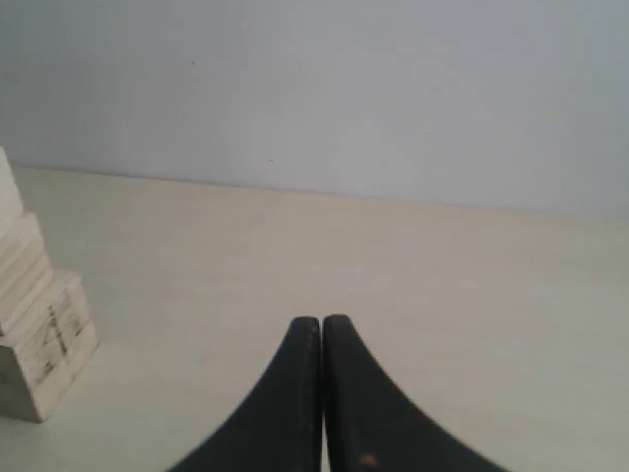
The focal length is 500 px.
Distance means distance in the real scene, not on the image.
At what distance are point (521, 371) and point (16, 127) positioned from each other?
26.23 inches

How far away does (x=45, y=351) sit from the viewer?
35.7 cm

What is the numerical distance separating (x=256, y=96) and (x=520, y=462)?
0.466 m

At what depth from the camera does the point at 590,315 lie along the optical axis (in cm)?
50.4

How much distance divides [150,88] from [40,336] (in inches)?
14.56

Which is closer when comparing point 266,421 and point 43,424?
point 266,421

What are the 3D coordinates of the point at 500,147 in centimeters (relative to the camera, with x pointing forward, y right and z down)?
(62.5, 23.1, -10.9)

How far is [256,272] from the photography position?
530 millimetres

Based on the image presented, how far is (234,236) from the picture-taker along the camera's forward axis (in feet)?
1.919

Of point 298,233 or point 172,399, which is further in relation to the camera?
point 298,233

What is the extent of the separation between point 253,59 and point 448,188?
0.298 m

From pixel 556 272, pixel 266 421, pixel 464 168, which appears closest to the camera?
pixel 266 421

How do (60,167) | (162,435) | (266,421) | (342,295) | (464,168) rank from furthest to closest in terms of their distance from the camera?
(60,167)
(464,168)
(342,295)
(162,435)
(266,421)

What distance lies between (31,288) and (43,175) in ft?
1.280

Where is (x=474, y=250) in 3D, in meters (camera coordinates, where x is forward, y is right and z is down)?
(0.589, 0.185, 0.016)

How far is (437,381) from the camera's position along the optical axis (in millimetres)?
423

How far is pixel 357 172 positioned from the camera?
0.660m

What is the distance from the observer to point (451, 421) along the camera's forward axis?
0.393 meters

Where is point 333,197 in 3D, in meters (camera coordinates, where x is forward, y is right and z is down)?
(0.675, 0.026, -0.052)

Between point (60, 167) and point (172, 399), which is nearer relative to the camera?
point (172, 399)

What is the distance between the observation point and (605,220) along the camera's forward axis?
0.664 metres

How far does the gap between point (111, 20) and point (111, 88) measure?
0.269 feet

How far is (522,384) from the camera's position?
426mm
